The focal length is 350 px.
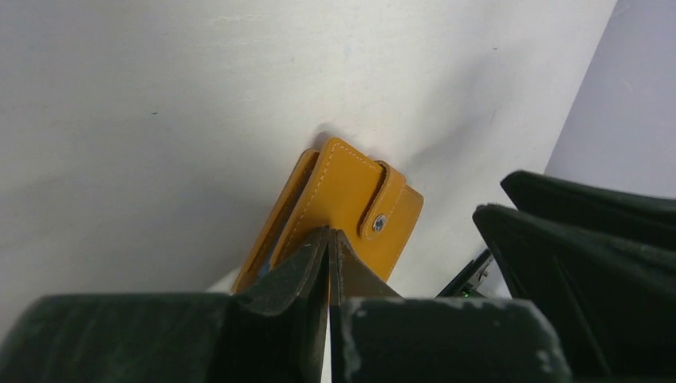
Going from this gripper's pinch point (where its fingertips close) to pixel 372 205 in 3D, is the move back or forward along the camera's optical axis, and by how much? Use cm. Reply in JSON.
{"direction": "forward", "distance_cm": 1.9}

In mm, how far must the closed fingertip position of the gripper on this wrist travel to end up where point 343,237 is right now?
22

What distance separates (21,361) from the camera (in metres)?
0.030

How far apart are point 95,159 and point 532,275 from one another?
6.64 inches

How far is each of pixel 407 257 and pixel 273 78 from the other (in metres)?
0.197

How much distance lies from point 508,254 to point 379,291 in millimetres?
105

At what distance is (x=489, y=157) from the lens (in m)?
0.320

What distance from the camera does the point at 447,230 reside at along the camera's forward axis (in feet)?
1.054

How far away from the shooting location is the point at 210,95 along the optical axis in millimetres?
102

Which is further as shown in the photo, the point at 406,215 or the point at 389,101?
the point at 406,215

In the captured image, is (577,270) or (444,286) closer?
(577,270)

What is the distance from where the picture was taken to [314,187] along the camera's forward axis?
140 mm

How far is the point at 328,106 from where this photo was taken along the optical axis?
0.140 metres

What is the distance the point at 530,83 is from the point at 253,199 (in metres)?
0.298

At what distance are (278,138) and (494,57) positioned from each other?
18.2 centimetres

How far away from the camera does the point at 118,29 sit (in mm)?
79

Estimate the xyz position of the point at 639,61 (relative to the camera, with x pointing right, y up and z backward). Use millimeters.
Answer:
(396, 178, -456)

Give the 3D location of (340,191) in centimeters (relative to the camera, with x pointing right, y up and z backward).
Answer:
(-0.1, 0.2, -15.1)

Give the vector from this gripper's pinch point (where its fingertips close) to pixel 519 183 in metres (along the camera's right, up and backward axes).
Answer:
(0.103, 0.023, -0.043)

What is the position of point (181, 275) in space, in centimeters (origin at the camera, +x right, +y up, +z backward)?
(-5.7, -2.8, -12.2)

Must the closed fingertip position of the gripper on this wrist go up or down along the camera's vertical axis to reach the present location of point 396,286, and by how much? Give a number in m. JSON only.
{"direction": "down", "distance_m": 0.059}

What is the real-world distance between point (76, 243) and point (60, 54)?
0.048m

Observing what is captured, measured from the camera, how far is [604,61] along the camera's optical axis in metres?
0.480

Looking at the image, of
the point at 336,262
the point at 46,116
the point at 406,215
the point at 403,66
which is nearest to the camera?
the point at 46,116

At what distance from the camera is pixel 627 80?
473 mm

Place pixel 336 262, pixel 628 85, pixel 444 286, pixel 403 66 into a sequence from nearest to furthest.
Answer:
pixel 336 262
pixel 403 66
pixel 444 286
pixel 628 85

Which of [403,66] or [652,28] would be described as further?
[652,28]
